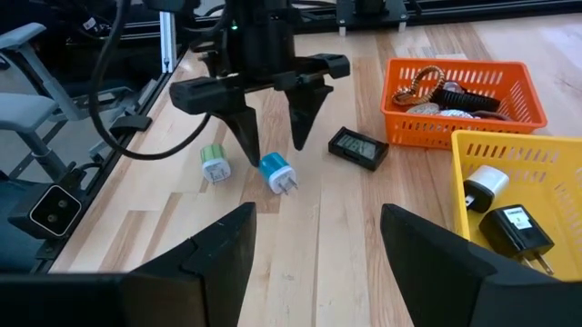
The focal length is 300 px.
in this photo, which way does the black adapter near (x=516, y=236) have to slide to end up at the small black clock: right or left?
=> Left.
Relative to where the black adapter is in the frame, is the small black clock up or down?
=> Up.
For the small black clock to reach the black adapter, which depth direction relative to the camera is needed: farther or closer?
=> Closer.
